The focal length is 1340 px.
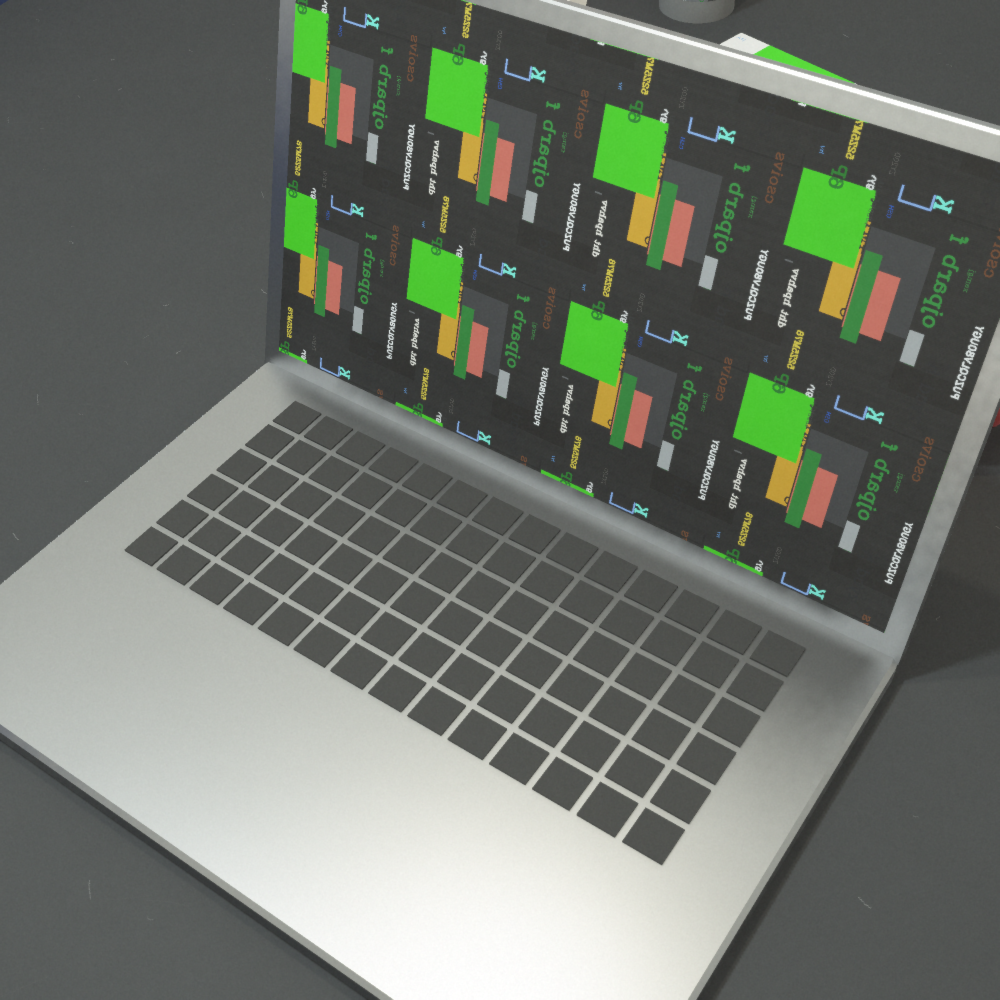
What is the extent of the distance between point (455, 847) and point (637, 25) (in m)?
0.298

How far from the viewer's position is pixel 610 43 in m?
0.487

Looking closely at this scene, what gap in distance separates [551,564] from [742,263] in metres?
0.148

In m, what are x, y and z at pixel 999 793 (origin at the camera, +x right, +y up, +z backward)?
(0.183, -0.107, -0.492)

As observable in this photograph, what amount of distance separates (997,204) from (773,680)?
0.629ft

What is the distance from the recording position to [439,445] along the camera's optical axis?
610 mm

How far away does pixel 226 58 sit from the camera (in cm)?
88.3

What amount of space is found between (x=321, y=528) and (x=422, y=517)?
4.4cm

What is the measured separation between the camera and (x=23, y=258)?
739 millimetres

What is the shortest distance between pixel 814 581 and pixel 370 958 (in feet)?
0.723

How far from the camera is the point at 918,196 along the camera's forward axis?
17.53 inches

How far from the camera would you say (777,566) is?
534 millimetres

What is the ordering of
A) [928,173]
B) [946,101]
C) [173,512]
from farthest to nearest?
[946,101]
[173,512]
[928,173]

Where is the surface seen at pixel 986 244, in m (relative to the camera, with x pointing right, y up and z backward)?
(0.159, 0.083, -0.439)

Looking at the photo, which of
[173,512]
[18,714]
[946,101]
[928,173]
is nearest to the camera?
[928,173]

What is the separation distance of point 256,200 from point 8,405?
0.196m

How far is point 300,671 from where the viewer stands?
1.726 feet

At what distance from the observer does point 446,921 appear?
1.486 ft

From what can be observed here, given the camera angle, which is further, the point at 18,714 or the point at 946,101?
the point at 946,101

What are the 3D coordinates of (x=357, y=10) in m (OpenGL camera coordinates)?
(-0.058, 0.198, -0.543)

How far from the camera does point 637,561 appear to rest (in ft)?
1.833

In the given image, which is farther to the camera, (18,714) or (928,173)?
(18,714)
